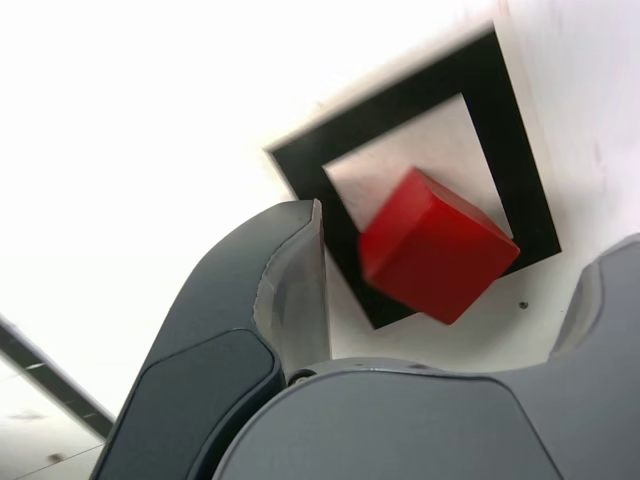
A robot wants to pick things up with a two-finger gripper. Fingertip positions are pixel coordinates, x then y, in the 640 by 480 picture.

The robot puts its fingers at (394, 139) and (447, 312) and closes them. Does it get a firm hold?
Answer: Yes

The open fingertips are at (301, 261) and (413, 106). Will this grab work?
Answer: No

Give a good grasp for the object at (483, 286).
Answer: [[367, 296], [494, 162]]

